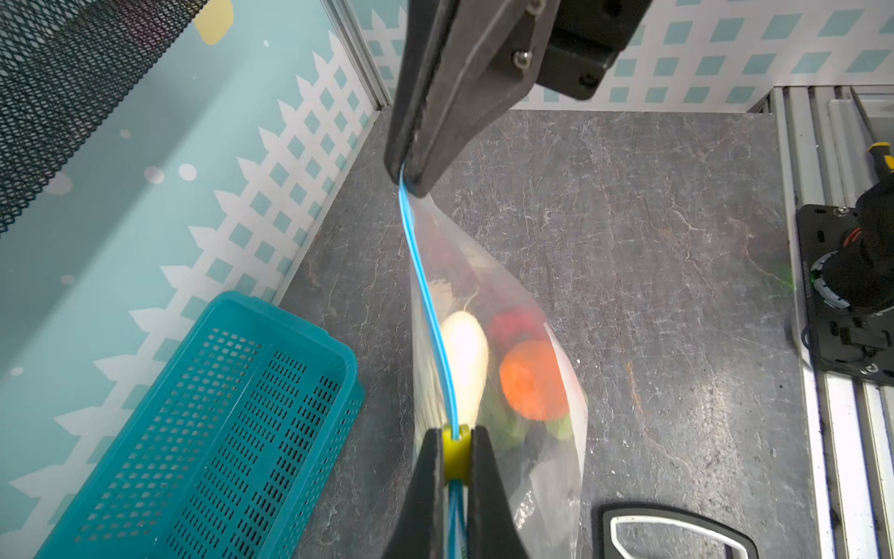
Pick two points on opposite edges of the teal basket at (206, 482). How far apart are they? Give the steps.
Actual size ≈ 25.2 cm
Opposite edges: (134, 411), (304, 528)
Size in pixels = √((304 − 134)² + (528 − 411)²) = 206 px
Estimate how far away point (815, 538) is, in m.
0.282
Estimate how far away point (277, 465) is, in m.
0.422
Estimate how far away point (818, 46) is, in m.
0.430
